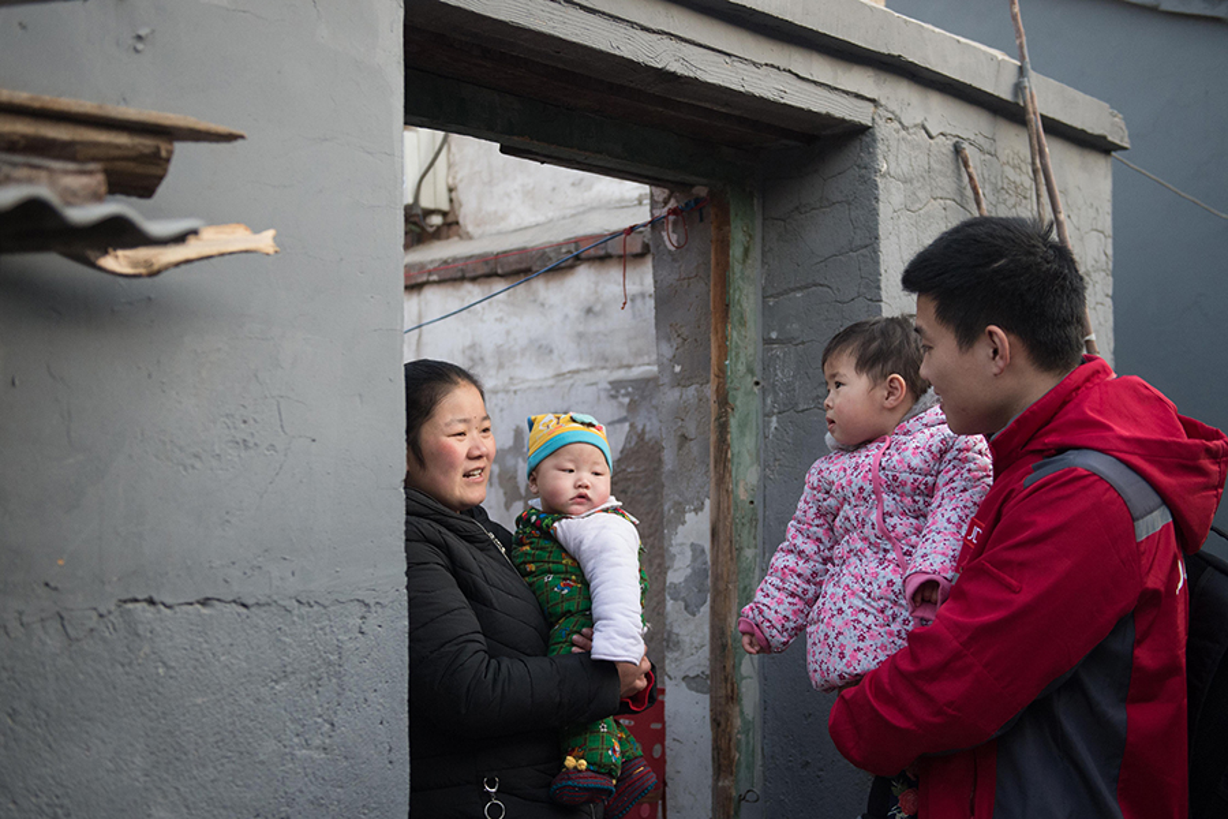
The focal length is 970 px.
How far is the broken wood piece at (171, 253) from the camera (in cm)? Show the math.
Edge pixels: (88, 265), (276, 232)
Actual span ~ 28.3 cm
Apparent span = sqrt((276 - 88)**2 + (265 - 232)**2) = 191 px
Distance = focal length * actual span / apparent span = 970 * 28.3 / 191 = 143.7 cm
